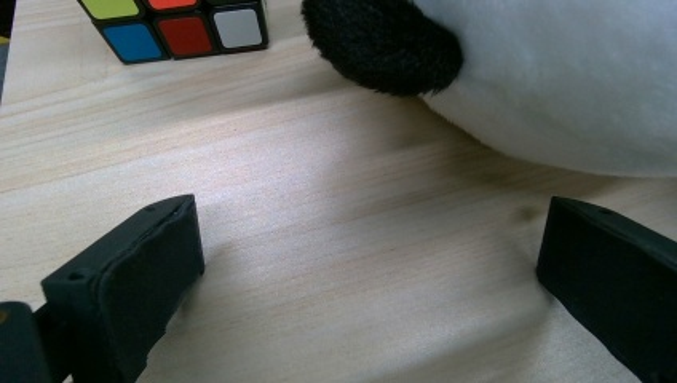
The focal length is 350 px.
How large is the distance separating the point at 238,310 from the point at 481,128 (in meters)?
0.078

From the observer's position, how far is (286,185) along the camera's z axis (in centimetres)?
10.9

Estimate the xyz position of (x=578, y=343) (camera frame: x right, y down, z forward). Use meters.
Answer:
(0.061, 0.038, 0.086)

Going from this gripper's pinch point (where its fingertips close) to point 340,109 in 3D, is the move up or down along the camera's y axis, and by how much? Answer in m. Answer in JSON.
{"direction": "up", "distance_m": 0.035}

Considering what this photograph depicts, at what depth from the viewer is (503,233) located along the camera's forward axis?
10.2 cm

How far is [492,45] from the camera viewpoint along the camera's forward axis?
0.061m

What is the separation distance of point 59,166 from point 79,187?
0.037 ft

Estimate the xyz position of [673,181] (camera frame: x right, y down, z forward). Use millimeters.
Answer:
(106, -3, 108)

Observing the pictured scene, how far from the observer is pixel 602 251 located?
69 millimetres

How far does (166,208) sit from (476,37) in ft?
0.237

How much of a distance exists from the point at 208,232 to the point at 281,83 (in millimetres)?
60

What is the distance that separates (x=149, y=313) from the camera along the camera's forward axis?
66mm

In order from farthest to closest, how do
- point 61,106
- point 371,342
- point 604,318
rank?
point 61,106, point 371,342, point 604,318

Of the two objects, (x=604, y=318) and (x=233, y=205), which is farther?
(x=233, y=205)

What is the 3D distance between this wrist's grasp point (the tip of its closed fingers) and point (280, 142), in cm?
3.7

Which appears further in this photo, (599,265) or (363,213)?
(363,213)

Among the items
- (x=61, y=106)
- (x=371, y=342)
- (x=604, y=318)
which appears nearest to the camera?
(x=604, y=318)

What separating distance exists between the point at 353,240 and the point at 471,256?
1.35 inches

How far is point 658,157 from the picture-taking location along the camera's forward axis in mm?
61

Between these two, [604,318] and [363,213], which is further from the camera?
[363,213]

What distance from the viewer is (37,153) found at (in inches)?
4.45

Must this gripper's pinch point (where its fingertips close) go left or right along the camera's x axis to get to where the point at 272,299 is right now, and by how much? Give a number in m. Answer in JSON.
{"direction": "left", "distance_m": 0.028}

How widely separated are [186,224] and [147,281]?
1.6 cm

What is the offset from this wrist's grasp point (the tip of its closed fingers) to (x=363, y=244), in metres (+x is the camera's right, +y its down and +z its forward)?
(-0.003, 0.009, -0.012)

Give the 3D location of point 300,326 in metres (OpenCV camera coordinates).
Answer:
(-0.009, 0.036, 0.091)

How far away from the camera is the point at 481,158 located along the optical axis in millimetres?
114

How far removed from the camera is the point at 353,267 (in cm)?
9.8
